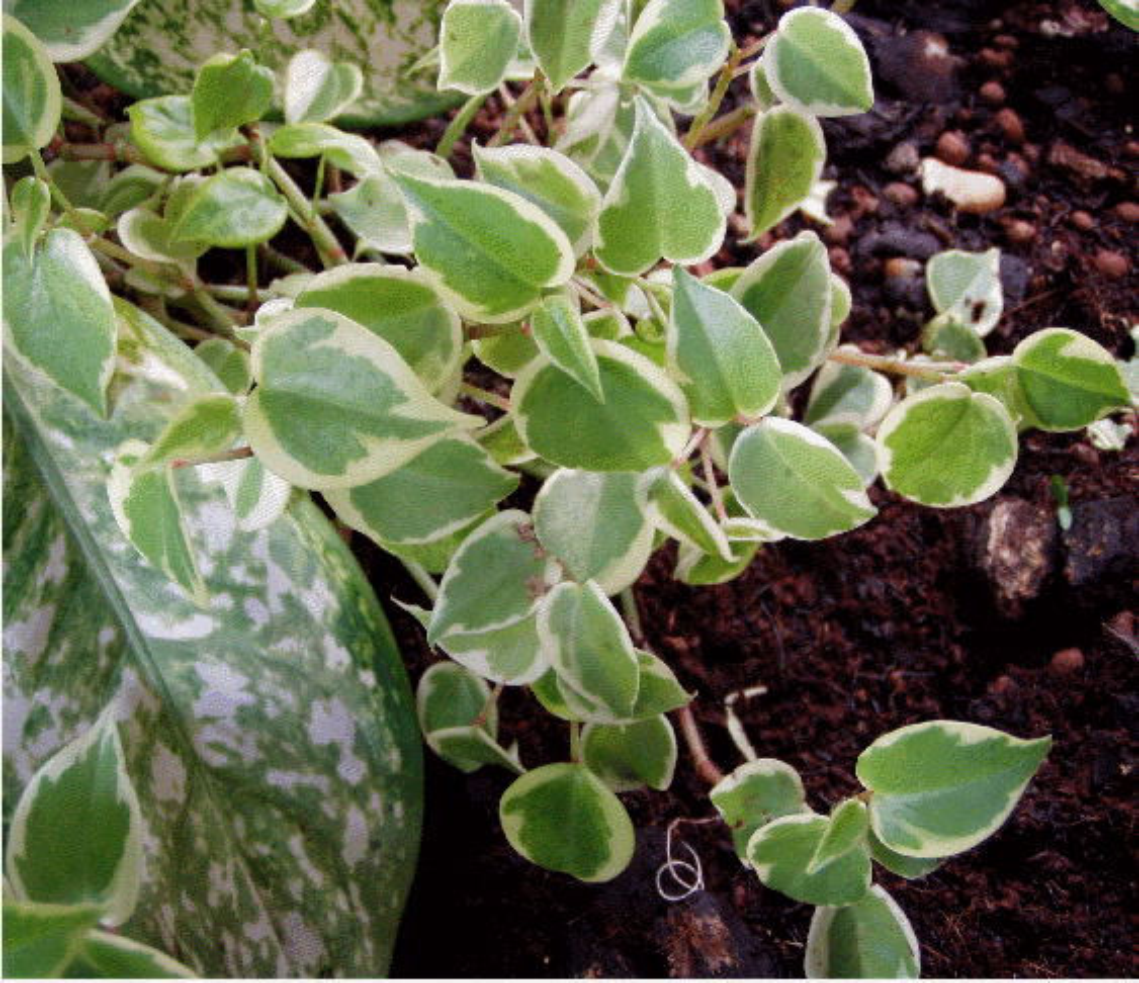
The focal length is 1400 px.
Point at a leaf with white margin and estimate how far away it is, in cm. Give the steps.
Pixel: (338, 403)
Edge pixels: (253, 371), (474, 427)
Apparent span = √((474 - 253)² + (427 - 371)²) = 228 px
True span ≈ 4.3 cm
Distance from the camera = focal length × true span / apparent span = 1400 × 4.3 / 228 = 26.4 cm
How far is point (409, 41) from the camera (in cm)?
39.2
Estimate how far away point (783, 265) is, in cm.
31.3
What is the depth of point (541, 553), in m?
0.31
